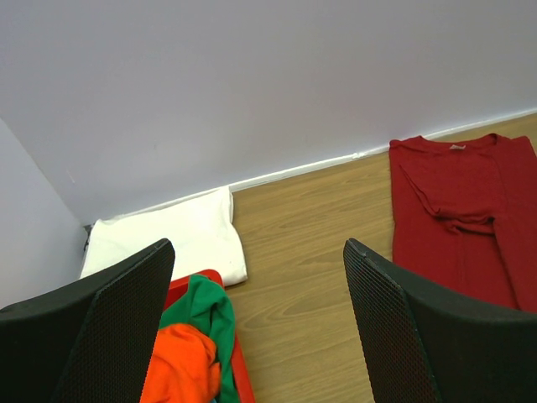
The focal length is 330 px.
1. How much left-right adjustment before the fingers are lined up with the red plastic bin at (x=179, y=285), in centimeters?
11.2 centimeters left
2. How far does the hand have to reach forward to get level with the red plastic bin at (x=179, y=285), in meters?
0.112 meters
